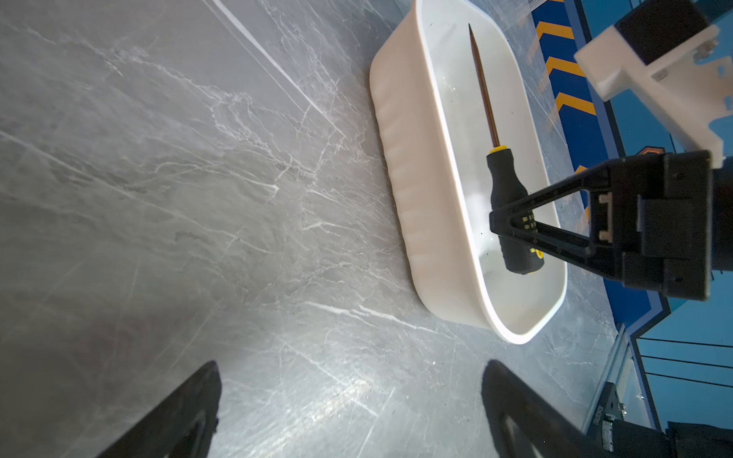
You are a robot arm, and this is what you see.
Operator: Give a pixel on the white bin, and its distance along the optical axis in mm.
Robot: 404,173, 200 mm
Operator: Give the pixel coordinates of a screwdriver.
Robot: 504,182
